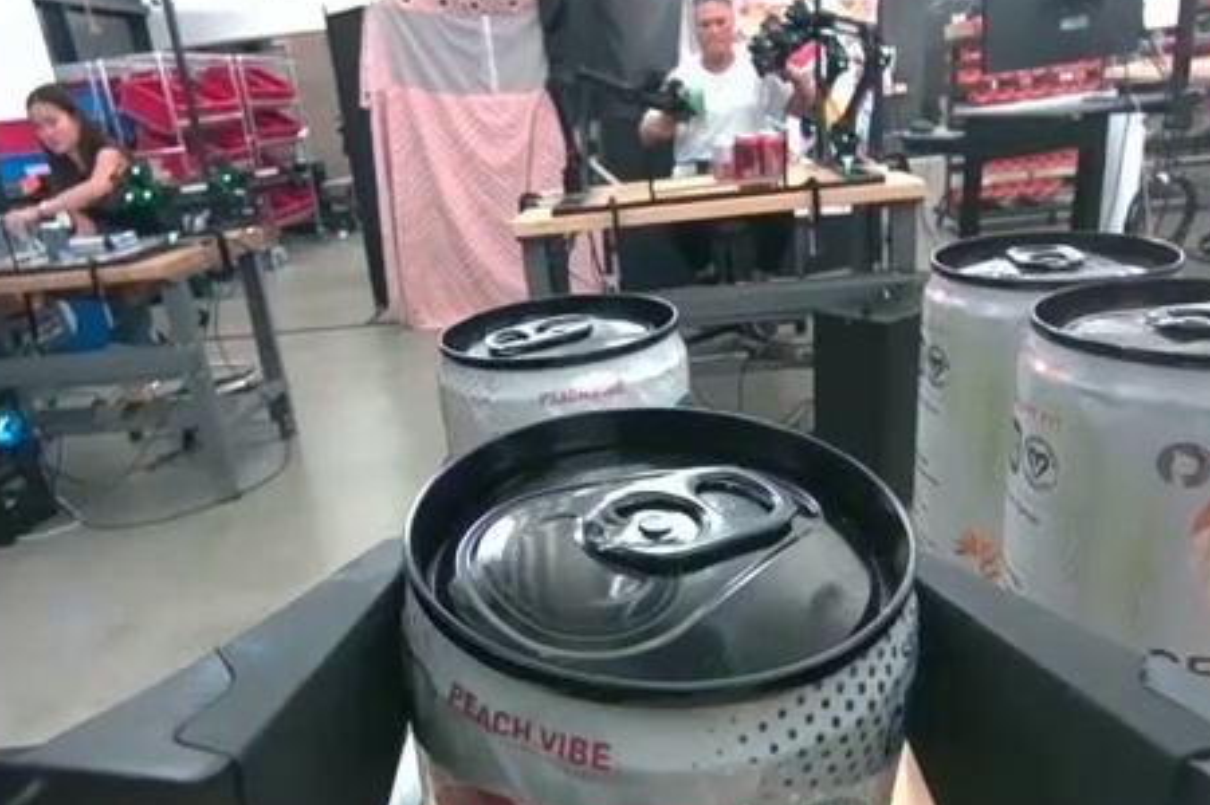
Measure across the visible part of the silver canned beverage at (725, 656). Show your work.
Actual size ≈ 5.1 cm
Edge pixels: (409, 656), (916, 656)
Apparent size = 916 - 409 = 507 px
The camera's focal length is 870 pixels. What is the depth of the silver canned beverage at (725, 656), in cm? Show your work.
Distance from the camera = focal length · actual size / apparent size = 870 · 5.1 / 507 = 8.8 cm
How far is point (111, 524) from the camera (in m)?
2.872
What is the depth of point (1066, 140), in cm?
289.6
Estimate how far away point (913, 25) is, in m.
3.559
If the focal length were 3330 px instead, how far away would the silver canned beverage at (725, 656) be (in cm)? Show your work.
Distance from the camera = focal length · actual size / apparent size = 3330 · 5.1 / 507 = 33.5 cm
